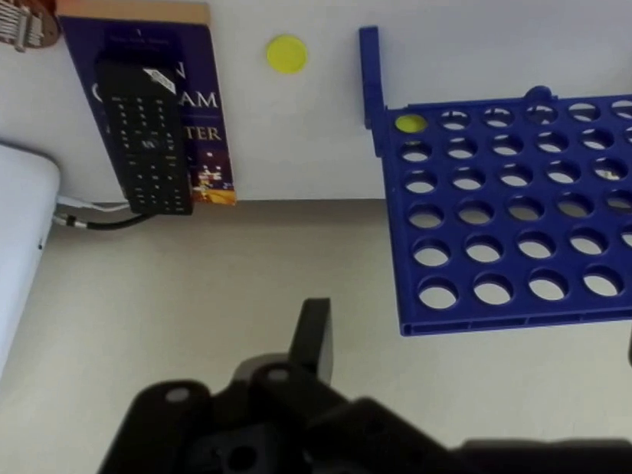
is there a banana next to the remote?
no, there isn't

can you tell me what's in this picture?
a blue game grid, a yellow disc and a black remote resting on a dark blue book sit on a pale surface, with a dark gripper at the bottom.

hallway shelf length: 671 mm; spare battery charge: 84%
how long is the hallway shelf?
671 mm

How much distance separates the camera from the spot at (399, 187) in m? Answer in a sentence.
Looking through the camera, the spot at (399, 187) is about 0.403 m away.

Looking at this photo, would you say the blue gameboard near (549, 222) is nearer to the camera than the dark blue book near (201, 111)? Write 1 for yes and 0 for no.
1

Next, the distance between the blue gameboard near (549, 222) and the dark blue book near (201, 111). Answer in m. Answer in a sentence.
The distance of the blue gameboard near (549, 222) from the dark blue book near (201, 111) is about 0.291 m.

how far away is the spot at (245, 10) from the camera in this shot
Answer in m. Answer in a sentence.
From the look of it, the spot at (245, 10) is 0.440 m from the camera.

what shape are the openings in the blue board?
they're round, though they look a bit oval from this angle.

